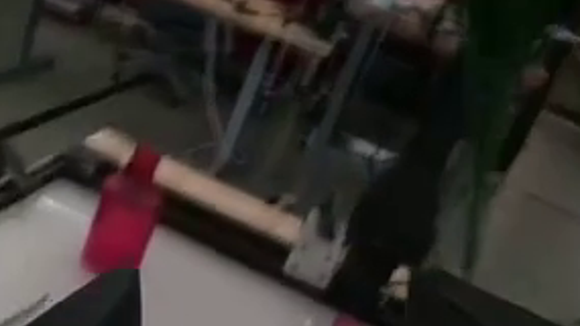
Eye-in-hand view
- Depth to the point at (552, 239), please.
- I'd estimate 406.3 centimeters.
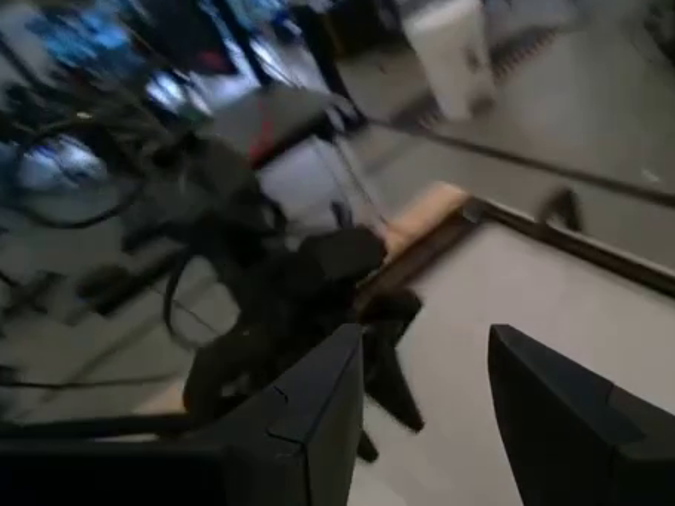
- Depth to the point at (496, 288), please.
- I'd estimate 65.6 centimeters.
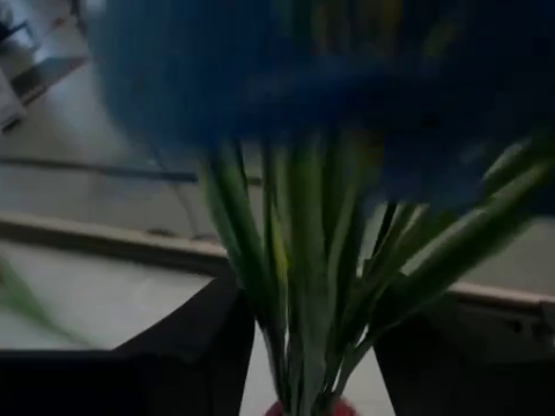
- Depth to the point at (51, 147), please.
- I'd estimate 232.7 centimeters.
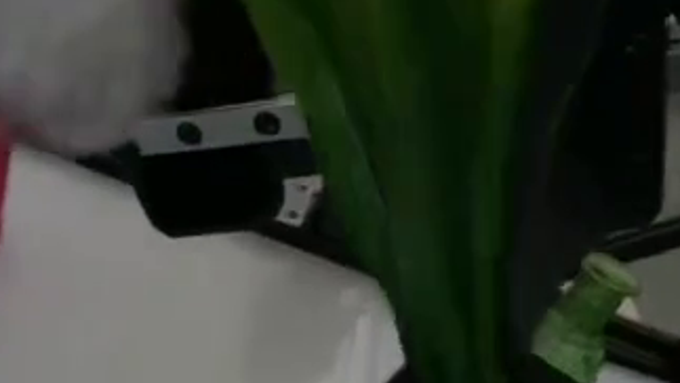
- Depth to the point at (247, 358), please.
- I'd estimate 45.8 centimeters.
